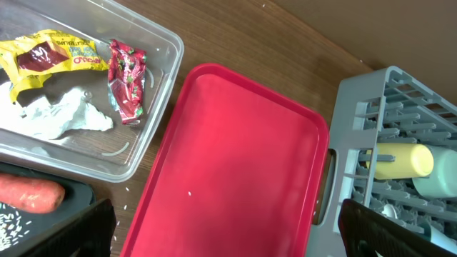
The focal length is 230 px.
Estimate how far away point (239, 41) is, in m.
0.425
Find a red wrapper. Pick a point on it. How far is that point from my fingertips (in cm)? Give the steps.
Where the fingertips would meet: at (226, 211), depth ≈ 9.5 cm
Red wrapper: at (127, 61), depth ≈ 32.9 cm
Ahead = object depth - fingertip depth = 32.9 - 9.5 = 23.4 cm
Right of the fingertips ≈ -14.3 cm
Down from the fingertips ≈ -13.0 cm
Distance = √(ahead² + right² + down²) = √(23.4² + (-14.3)² + (-13.0)²) = 30.3 cm
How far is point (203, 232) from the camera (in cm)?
36.0
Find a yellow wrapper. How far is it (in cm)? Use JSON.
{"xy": [45, 53], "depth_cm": 26.7}
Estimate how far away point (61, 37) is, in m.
0.285
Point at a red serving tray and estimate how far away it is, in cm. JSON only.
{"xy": [227, 200], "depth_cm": 38.1}
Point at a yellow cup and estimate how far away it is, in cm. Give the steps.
Location: (411, 165)
Edge pixels: (404, 143), (404, 178)
Apparent size = 178 - 143 = 35 px
True size ≈ 6.2 cm
Distance from the camera = focal length · true size / apparent size = 230 · 6.2 / 35 = 40.7 cm
